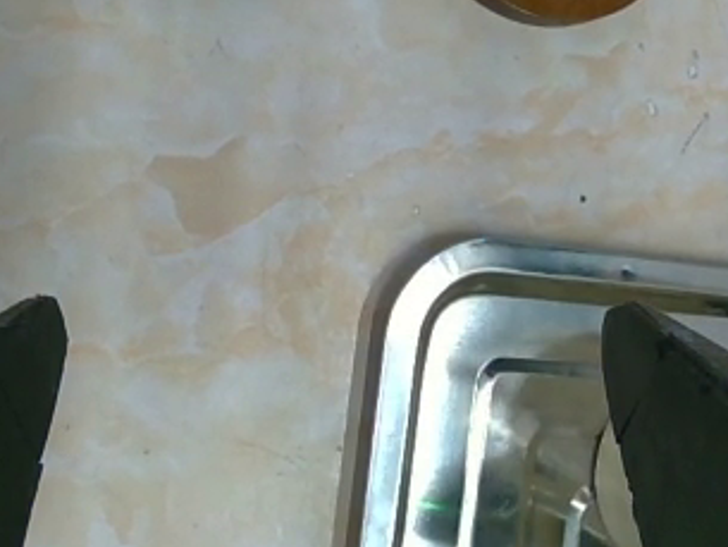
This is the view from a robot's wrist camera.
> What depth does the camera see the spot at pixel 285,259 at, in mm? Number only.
296
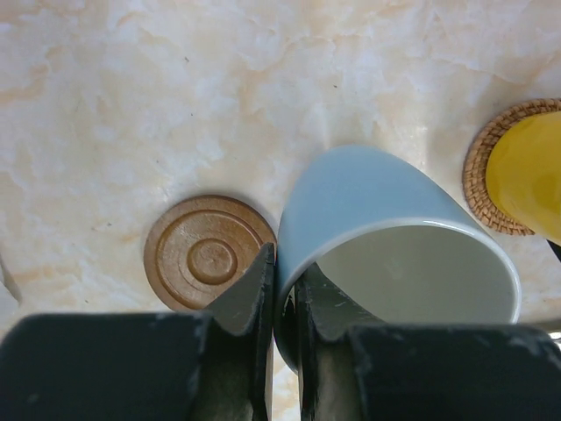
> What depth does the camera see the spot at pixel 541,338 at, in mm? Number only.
33
